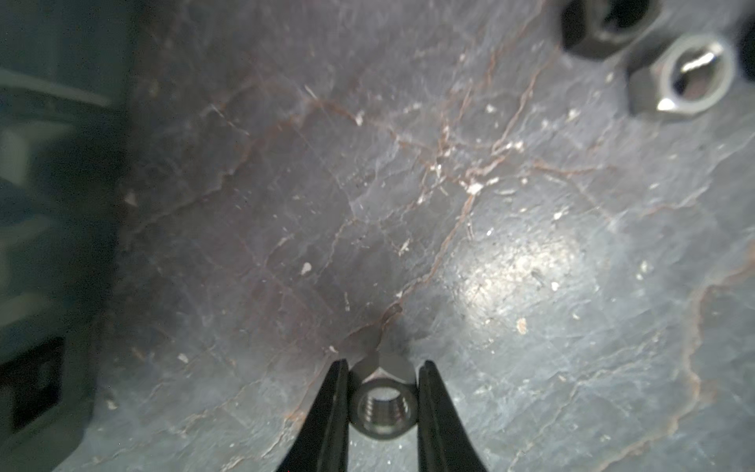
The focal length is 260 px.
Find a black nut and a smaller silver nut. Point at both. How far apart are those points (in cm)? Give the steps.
Black nut: pixel (601, 25), depth ~ 7.7 cm
Smaller silver nut: pixel (376, 372), depth ~ 8.1 cm
Gap in the image plane ~ 11.8 cm
Depth gap = 8.1 - 7.7 = 0.4 cm
Total distance = sqrt(gap in the image plane**2 + depth gap**2) = sqrt(11.8**2 + 0.4**2) = 11.8 cm
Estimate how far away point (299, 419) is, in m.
0.119
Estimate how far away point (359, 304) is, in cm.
10.8
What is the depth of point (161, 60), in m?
0.097
